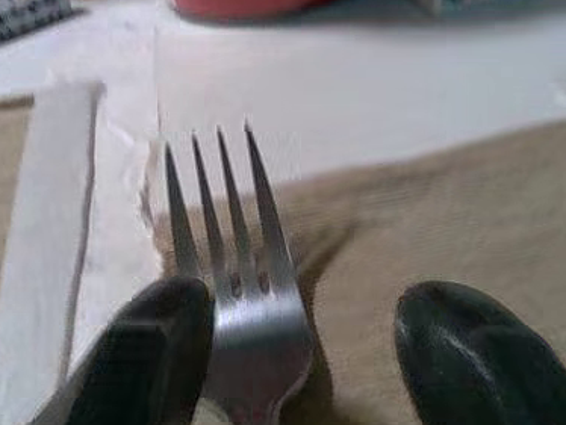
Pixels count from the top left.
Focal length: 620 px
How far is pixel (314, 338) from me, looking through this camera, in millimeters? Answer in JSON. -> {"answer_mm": 118}
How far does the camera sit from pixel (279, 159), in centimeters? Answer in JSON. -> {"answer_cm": 16.8}
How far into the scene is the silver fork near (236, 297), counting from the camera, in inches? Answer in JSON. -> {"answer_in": 5.0}
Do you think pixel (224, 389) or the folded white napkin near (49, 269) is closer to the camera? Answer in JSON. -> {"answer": "pixel (224, 389)"}
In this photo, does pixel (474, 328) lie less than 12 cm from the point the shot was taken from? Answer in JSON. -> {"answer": true}
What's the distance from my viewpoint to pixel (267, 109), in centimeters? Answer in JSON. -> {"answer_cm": 19.2}
